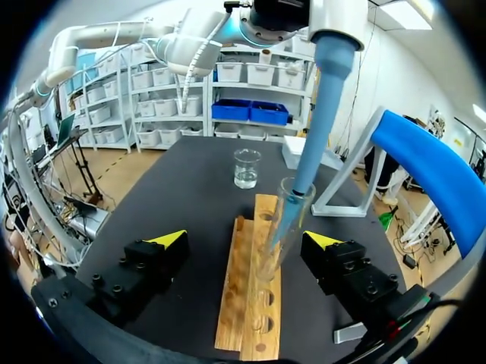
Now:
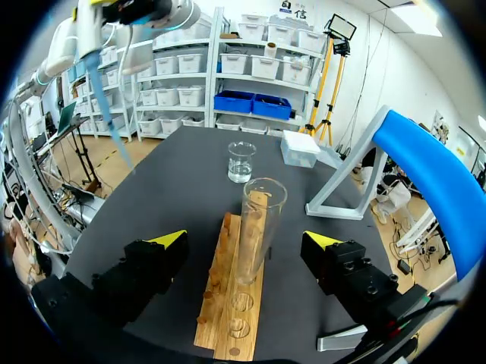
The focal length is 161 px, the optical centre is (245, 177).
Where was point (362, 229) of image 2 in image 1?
[367, 225]
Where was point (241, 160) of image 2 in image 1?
[247, 166]
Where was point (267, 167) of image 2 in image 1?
[271, 172]
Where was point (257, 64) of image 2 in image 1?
[252, 72]
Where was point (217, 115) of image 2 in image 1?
[215, 124]
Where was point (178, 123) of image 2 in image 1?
[177, 133]
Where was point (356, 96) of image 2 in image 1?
[351, 97]
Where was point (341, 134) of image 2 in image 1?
[338, 136]
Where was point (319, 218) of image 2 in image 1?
[324, 218]
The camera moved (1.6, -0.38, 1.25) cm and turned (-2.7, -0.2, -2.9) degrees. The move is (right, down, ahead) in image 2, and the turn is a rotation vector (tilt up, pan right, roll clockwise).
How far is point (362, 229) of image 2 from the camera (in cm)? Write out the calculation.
In image 1: (367, 225)
Lens distortion: too large to triangulate
Depth by eye ~ 30.0 cm
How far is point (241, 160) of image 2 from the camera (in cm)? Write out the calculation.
In image 1: (247, 166)
Lens distortion: small
Corrected for the turn = (247, 166) rotated by (2.7, 0.2, 2.9) degrees = (248, 158)
Shift in x = 248 - 241 = 7 px, too small to triangulate
Depth by eye ~ 35.3 cm
